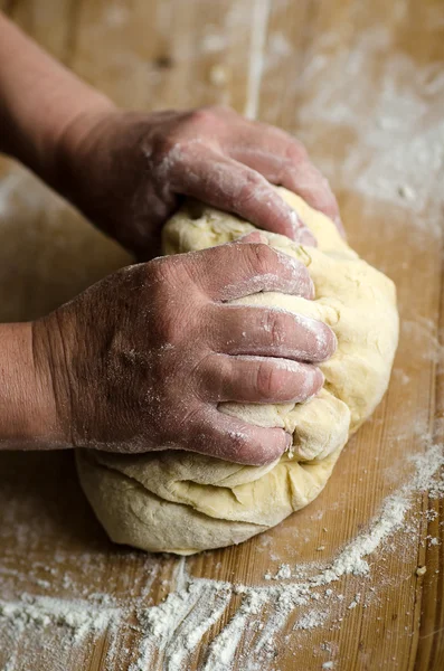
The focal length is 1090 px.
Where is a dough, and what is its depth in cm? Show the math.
Pixel: (315, 424)
Opposite edges: (158, 548), (359, 260)
Span in the image = √((359 − 158)² + (548 − 260)²) = 351 px
Physical span ≈ 20.5 cm
Distance = focal length × physical span / span in the image = 1090 × 20.5 / 351 = 63.7 cm
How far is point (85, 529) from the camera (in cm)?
69.2
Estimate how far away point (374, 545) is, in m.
0.63
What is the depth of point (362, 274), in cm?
65.8
